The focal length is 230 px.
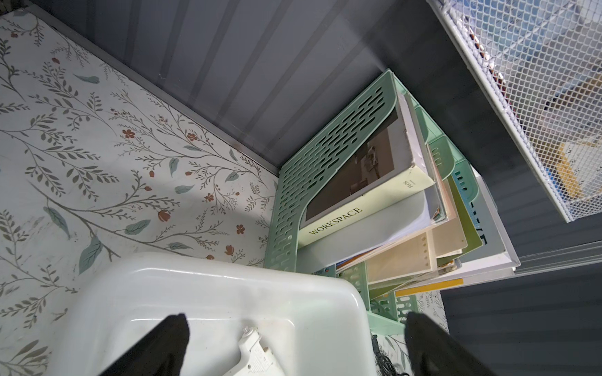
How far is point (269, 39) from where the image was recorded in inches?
13.72

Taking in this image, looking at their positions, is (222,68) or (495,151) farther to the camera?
(495,151)

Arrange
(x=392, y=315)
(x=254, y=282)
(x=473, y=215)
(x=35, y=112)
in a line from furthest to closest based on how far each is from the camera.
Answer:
(x=392, y=315)
(x=473, y=215)
(x=35, y=112)
(x=254, y=282)

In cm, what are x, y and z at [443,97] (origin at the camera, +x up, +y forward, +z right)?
(13.5, 38.2, 22.8)

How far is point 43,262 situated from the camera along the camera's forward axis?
22.3cm

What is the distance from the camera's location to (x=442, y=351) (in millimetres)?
73

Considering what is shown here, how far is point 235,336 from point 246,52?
39.4 cm

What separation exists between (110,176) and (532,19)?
479mm

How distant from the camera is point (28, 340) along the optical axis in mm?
197

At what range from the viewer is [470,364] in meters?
0.067

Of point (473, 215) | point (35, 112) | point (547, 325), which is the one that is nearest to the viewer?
point (35, 112)

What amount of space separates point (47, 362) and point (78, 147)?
8.70 inches

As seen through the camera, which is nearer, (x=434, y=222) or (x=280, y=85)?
(x=434, y=222)

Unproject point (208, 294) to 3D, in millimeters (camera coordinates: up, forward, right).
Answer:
(-109, 245, -101)

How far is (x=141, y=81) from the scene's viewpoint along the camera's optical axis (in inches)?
15.44

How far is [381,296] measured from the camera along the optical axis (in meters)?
0.458

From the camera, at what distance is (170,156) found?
0.360 meters

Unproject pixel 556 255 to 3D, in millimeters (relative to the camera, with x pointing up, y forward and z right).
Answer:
(-168, 634, 679)

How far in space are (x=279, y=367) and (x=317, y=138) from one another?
0.341m

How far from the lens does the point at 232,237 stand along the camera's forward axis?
37.0 centimetres

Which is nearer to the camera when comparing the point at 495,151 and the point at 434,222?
the point at 434,222

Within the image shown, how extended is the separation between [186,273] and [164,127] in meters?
0.269

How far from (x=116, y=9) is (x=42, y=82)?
5.61 inches
